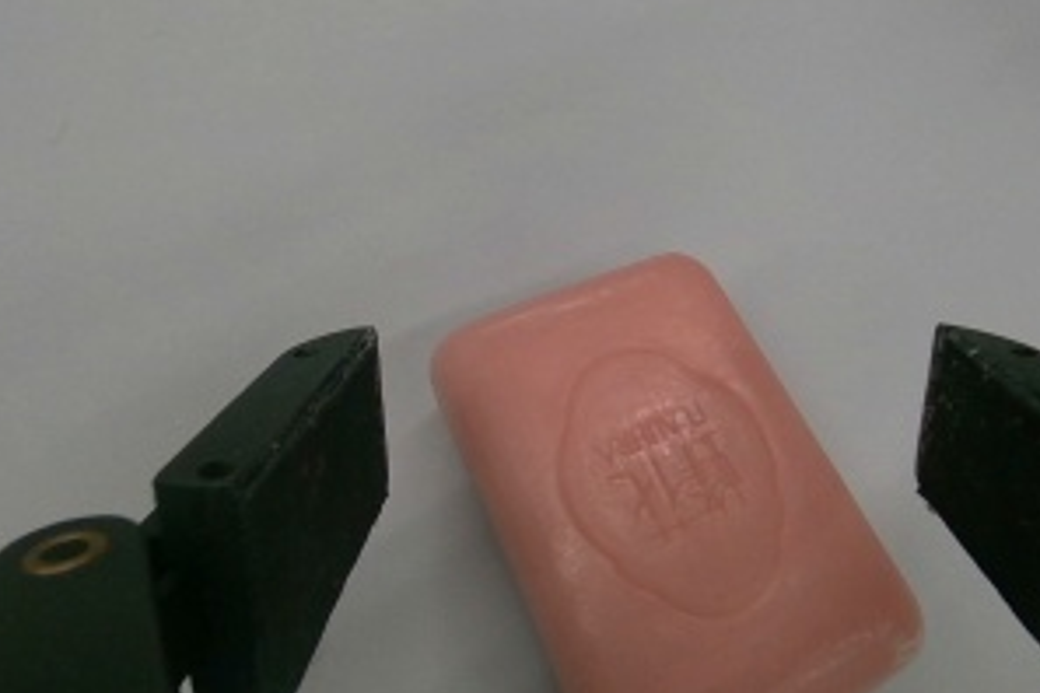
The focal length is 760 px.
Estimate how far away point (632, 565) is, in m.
0.109
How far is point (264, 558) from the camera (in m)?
0.066
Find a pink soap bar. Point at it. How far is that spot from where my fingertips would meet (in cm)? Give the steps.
Where the fingertips would meet: pixel (643, 372), depth: about 11.2 cm
Pink soap bar: pixel (716, 589), depth: about 10.8 cm
Ahead = object depth - fingertip depth = 10.8 - 11.2 = -0.4 cm
Right of the fingertips: about 1.0 cm
Down from the fingertips: about 3.1 cm
Total distance = sqrt(ahead^2 + right^2 + down^2) = sqrt((-0.4)^2 + 1.0^2 + 3.1^2) = 3.3 cm
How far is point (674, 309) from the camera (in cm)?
13.0
